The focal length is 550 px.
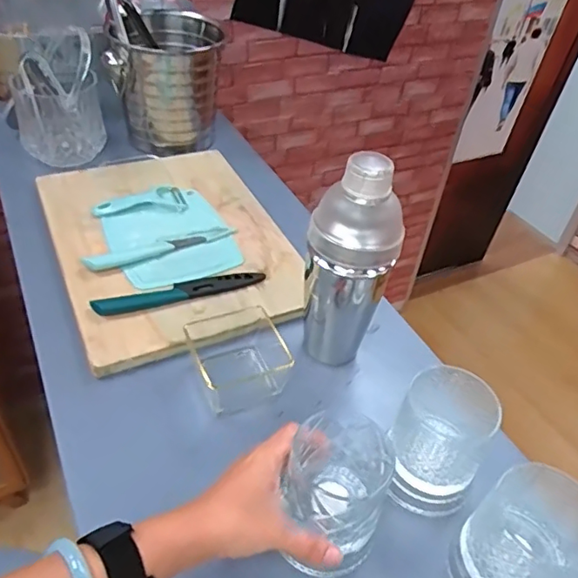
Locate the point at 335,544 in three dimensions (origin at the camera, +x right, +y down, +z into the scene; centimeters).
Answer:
(3.4, 18.8, 41.3)

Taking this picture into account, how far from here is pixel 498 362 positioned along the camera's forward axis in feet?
6.657

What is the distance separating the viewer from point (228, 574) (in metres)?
0.440

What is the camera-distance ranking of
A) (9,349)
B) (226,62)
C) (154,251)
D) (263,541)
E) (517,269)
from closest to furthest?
(263,541) < (154,251) < (226,62) < (9,349) < (517,269)

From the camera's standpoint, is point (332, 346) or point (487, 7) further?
point (487, 7)

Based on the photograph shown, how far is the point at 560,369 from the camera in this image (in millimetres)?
2060

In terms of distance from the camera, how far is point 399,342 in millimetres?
639

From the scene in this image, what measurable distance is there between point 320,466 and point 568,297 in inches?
87.85

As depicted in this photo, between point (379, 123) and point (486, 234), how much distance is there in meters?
1.006

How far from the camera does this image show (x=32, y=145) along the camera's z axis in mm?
815

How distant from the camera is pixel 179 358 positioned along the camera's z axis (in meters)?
0.566

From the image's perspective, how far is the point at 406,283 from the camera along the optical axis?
2070 mm

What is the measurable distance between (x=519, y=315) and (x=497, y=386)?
0.495m

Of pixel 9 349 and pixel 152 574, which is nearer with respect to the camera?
pixel 152 574

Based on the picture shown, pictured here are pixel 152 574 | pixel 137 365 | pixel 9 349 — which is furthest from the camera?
pixel 9 349

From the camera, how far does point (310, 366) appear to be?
614mm

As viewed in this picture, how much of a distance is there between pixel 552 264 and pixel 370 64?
4.997ft

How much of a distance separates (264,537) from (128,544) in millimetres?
97

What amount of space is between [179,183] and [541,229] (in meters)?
2.197

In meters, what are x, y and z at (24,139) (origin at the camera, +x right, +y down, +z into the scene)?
(-0.398, -0.225, 0.825)

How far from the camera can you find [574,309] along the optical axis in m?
2.312

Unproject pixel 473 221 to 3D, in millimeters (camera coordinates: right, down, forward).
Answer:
(723, -266, 2157)

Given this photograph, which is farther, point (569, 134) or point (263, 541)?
point (569, 134)
